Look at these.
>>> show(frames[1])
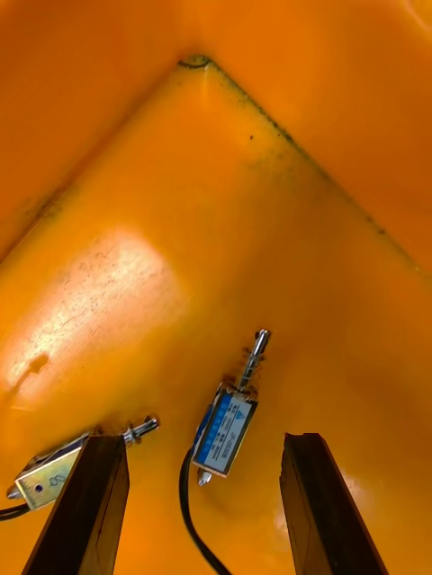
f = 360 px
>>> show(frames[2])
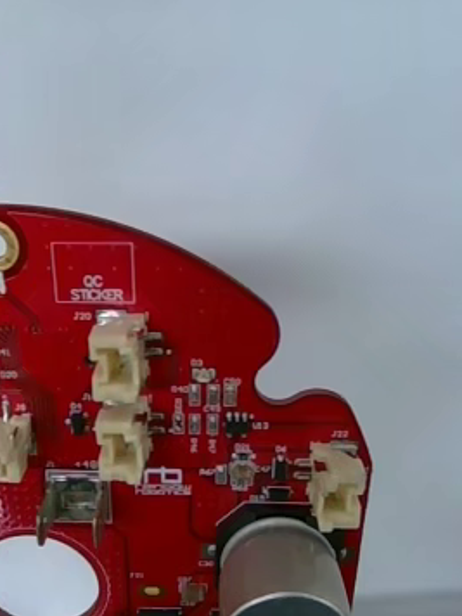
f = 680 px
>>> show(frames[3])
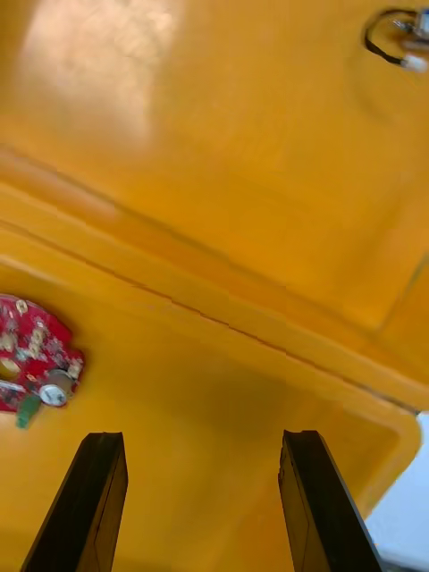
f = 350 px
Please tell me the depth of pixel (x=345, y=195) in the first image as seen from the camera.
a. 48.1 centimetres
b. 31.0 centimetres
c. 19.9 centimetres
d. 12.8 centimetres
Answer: d
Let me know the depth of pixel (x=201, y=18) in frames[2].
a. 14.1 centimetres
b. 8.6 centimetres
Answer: a
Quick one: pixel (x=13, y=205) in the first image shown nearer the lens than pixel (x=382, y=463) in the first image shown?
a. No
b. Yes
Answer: b
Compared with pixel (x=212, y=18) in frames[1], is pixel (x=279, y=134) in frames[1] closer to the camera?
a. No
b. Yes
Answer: a
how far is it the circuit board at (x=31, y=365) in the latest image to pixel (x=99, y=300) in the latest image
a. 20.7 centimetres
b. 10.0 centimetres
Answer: b
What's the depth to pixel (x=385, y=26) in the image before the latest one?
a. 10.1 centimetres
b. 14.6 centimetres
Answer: b
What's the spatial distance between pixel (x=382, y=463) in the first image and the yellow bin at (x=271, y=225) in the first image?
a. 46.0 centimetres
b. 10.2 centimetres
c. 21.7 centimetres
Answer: b
